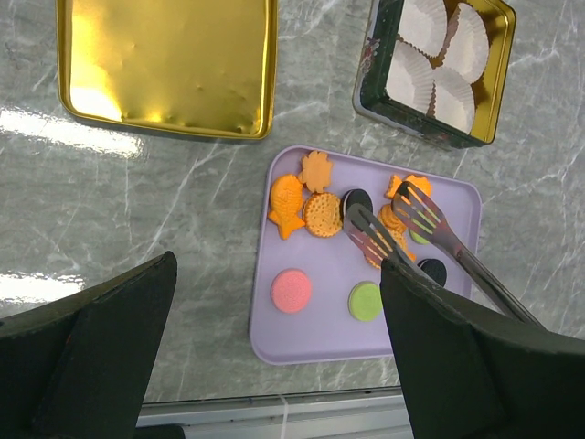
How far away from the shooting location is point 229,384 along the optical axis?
0.351 m

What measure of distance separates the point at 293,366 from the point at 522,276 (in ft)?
1.291

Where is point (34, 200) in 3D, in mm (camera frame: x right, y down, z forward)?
(-199, -16, 275)

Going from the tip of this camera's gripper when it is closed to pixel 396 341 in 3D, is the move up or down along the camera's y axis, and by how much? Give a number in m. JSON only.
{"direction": "down", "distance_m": 0.025}

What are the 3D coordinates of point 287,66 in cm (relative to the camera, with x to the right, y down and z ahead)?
(-0.4, -15.7, 35.9)

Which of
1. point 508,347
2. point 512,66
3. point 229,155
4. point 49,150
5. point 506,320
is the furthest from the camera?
point 512,66

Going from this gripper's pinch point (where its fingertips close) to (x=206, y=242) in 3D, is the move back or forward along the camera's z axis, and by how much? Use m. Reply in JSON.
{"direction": "forward", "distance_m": 0.184}

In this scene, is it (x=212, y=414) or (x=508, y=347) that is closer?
(x=508, y=347)

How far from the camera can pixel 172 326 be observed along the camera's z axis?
32.4 cm

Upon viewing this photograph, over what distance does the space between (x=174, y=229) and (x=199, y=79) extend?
0.137 metres

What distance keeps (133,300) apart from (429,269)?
394mm

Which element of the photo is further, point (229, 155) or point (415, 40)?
point (415, 40)

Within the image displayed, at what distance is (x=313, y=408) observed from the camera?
39.2cm

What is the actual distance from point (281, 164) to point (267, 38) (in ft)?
0.398

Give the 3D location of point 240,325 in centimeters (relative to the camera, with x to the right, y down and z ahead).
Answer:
(-5.0, 10.2, 35.2)

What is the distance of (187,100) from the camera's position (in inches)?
12.47

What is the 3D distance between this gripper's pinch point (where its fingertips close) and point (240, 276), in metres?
0.208

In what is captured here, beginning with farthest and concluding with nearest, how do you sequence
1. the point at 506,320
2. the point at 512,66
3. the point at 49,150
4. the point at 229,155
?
the point at 512,66 > the point at 229,155 > the point at 49,150 > the point at 506,320

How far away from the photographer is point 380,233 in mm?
375

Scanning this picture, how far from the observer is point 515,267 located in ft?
1.751

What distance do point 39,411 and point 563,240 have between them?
0.718 metres

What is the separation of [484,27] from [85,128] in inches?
18.50

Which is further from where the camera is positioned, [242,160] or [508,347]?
[242,160]

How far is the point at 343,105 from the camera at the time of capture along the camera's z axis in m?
0.390

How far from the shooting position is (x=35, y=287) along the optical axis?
0.278 metres

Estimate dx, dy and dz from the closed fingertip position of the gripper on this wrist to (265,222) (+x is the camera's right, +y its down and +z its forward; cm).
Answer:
(-1.9, -1.7, 19.4)

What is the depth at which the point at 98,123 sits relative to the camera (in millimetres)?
290
